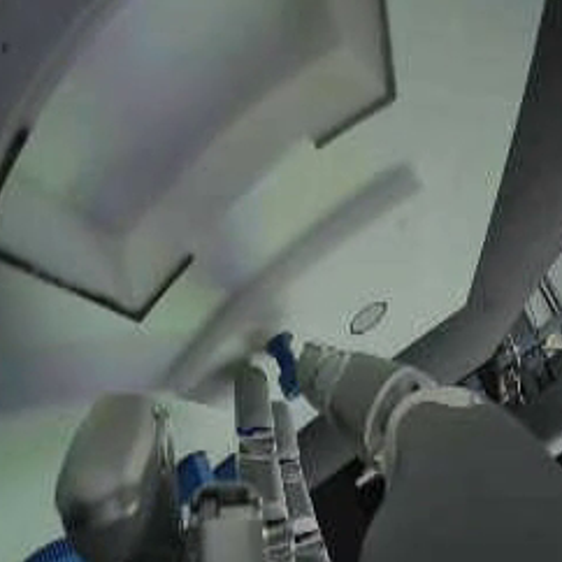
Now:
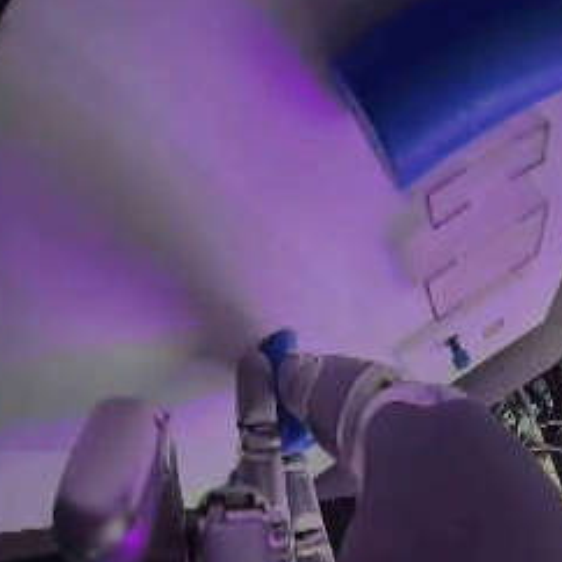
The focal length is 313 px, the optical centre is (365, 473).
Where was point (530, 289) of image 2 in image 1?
[433, 246]
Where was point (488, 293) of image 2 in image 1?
[330, 248]
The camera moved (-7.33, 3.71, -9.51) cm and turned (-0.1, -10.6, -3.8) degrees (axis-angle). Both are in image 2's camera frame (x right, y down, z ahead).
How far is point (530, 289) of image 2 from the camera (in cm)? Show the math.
Same point in image 1: (433, 246)
Lens distortion: too large to triangulate
Depth by eye ≈ 21.7 cm
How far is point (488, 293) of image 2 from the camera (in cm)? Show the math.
Same point in image 1: (330, 248)
Lens distortion: too large to triangulate
Depth by eye ≈ 18.8 cm
